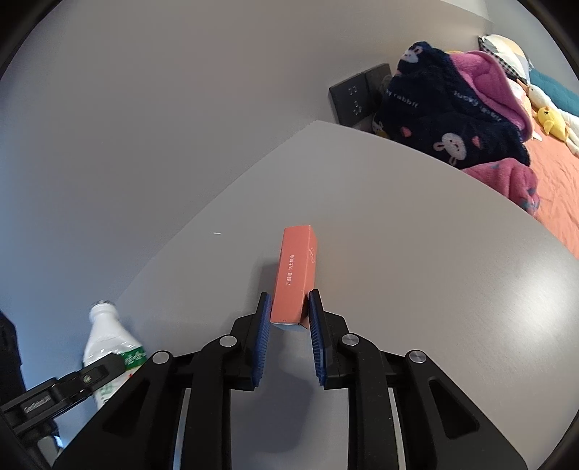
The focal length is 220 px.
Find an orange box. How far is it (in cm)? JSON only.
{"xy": [296, 270], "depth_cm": 12.9}
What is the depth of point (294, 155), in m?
0.266
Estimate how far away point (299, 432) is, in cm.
10.8
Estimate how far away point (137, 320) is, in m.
0.216
